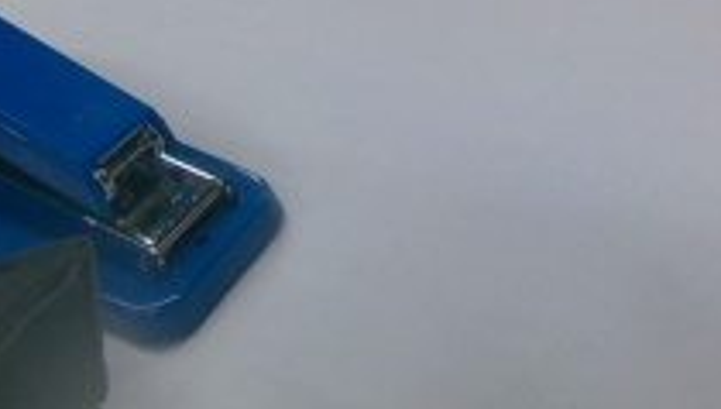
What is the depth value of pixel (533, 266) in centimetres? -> 16.8 cm or so.
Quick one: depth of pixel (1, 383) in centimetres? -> Looks like 6.8 cm.
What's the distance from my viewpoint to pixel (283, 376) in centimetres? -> 15.5 cm.
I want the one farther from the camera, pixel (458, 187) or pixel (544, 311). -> Pixel (458, 187).
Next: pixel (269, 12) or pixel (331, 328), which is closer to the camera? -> Looks like pixel (331, 328).
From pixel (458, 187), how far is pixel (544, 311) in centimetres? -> I get 4.2 cm.
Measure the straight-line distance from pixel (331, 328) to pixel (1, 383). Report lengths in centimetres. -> ~9.8 cm
